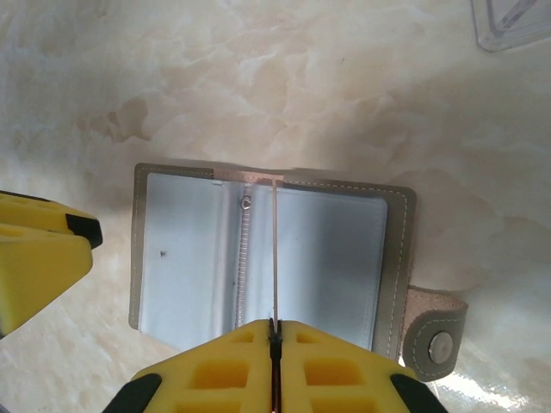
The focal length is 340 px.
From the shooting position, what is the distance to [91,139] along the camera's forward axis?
0.779 ft

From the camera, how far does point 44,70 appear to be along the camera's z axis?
26.4 cm

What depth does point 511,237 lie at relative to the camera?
4.63 inches

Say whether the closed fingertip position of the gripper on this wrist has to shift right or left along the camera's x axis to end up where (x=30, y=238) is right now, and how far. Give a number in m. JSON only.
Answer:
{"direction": "left", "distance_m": 0.092}

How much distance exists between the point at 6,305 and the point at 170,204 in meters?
0.094

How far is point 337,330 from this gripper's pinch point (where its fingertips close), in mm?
59

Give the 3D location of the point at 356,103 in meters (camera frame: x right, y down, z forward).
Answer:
(0.034, -0.045, 0.143)

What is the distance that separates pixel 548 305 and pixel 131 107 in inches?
9.13

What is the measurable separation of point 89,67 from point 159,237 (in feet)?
0.436

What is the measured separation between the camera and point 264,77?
0.539ft

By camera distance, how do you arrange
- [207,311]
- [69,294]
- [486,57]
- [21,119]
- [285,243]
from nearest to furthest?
[486,57], [285,243], [207,311], [69,294], [21,119]

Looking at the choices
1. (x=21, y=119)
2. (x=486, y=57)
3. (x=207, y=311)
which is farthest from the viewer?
(x=21, y=119)

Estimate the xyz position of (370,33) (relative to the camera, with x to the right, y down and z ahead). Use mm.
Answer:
(39, -73, 138)

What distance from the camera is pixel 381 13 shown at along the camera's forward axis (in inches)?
5.33

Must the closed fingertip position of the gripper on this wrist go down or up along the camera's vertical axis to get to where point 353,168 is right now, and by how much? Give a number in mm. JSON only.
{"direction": "up", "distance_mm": 53}

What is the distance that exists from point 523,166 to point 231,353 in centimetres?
11.3

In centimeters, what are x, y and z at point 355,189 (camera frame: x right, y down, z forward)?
(3.4, -0.9, 14.4)

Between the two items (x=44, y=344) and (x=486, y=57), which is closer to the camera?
(x=486, y=57)

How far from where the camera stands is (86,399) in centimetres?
25.9

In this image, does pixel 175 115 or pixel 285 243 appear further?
pixel 175 115

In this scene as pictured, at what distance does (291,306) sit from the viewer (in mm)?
153

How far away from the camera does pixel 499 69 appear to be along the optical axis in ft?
0.383

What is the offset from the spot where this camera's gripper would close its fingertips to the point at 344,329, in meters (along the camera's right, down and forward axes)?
(0.029, 0.015, 0.050)

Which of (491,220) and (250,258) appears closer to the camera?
(491,220)

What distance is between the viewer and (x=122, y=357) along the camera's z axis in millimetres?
233

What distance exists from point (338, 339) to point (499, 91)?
0.340ft

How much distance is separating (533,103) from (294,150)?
9.1 cm
